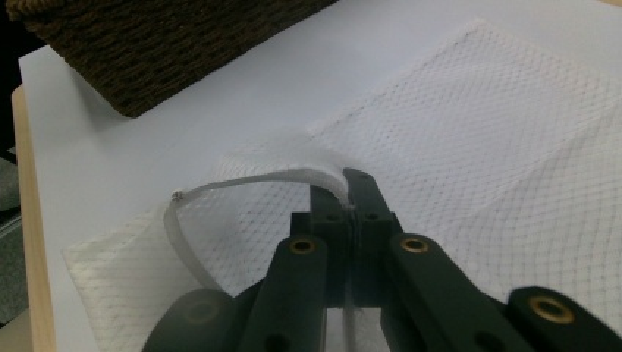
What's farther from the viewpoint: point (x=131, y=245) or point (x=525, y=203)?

Point (x=131, y=245).

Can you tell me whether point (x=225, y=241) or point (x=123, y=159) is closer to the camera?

Point (x=225, y=241).

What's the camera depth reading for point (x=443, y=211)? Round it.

~8 inches.

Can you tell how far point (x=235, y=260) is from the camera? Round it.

~8 inches.

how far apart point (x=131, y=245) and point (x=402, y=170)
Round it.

~8 inches.

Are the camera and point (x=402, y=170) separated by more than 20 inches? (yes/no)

No.

